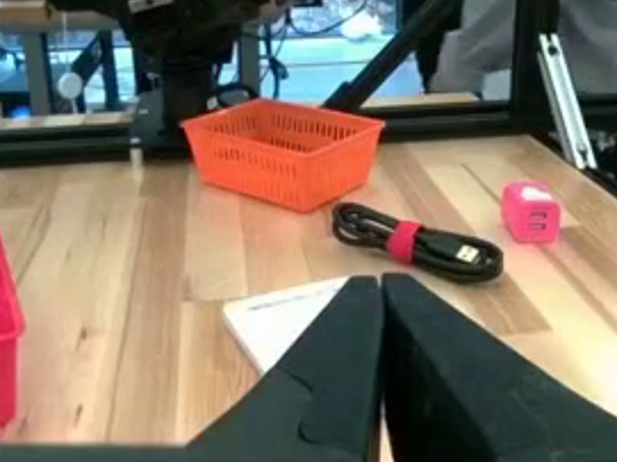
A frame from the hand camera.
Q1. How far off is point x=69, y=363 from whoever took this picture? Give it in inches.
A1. The camera is 17.0 in from point x=69, y=363.

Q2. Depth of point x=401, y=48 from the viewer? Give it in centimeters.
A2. Estimated at 78.2 cm.

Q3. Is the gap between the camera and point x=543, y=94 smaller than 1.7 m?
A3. yes

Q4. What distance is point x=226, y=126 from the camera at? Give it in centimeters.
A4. 71.2 cm.

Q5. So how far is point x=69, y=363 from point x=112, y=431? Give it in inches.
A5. My estimate is 2.8 in.

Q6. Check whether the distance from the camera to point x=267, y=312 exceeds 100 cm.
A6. no

